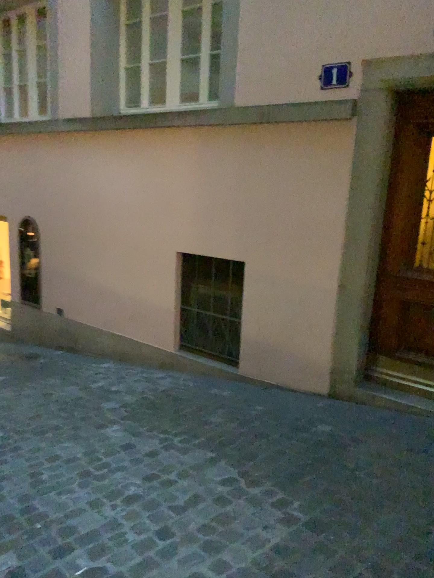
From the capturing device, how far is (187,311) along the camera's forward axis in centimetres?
446

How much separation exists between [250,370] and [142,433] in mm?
1162

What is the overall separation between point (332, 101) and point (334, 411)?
2.09 meters

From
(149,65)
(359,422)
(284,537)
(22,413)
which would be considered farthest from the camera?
(149,65)

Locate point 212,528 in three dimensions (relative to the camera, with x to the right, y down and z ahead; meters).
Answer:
(-0.02, 1.07, 2.10)

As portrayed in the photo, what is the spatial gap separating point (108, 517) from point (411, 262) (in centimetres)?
248

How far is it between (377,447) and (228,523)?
107 centimetres

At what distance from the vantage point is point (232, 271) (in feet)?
13.1

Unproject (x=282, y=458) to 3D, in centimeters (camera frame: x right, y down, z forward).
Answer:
(37, 98, 267)

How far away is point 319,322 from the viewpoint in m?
3.53

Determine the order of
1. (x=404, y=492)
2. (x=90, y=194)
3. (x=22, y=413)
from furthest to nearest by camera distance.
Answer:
(x=90, y=194) > (x=22, y=413) > (x=404, y=492)

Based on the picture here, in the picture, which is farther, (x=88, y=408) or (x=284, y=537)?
(x=88, y=408)

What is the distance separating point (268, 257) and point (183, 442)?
1525 millimetres

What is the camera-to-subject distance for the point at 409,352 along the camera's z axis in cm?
341

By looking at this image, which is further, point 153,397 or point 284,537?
point 153,397

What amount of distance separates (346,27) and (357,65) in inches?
10.7

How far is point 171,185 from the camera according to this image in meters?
4.22

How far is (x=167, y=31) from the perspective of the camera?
4406mm

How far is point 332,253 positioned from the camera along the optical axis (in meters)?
3.41

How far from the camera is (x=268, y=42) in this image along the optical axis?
3480mm

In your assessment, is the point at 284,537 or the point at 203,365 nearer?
the point at 284,537

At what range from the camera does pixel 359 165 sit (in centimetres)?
320

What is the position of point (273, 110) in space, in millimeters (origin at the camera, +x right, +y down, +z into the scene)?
(418, -1255, 3512)
